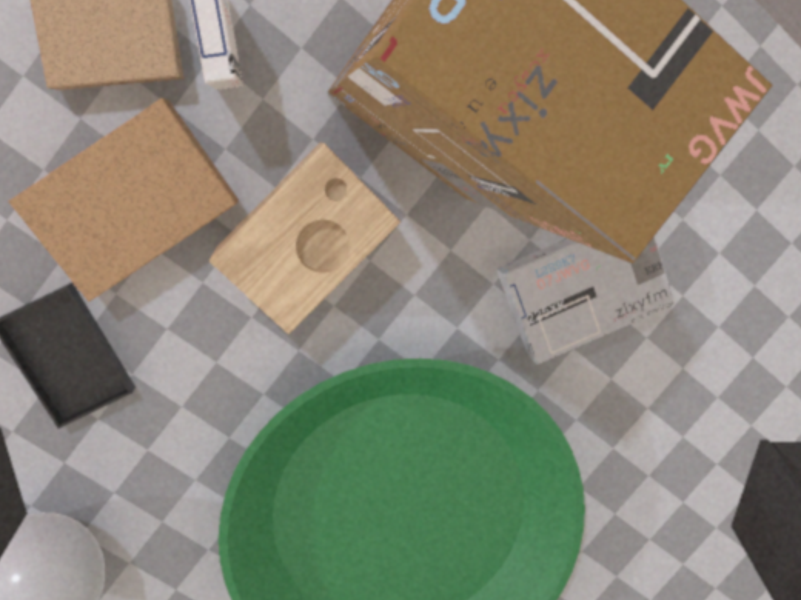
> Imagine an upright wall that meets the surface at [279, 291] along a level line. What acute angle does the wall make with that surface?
roughly 90 degrees
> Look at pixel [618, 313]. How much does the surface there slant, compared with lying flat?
roughly 0 degrees
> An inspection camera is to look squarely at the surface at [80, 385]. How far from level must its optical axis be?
roughly 90 degrees
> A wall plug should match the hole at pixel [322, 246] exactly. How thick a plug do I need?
roughly 1 inch
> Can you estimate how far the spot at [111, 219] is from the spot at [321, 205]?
roughly 4 inches
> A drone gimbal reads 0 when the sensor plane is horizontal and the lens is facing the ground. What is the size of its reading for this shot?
roughly 17 degrees
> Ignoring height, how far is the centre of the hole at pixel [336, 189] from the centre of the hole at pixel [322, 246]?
roughly 1 inch
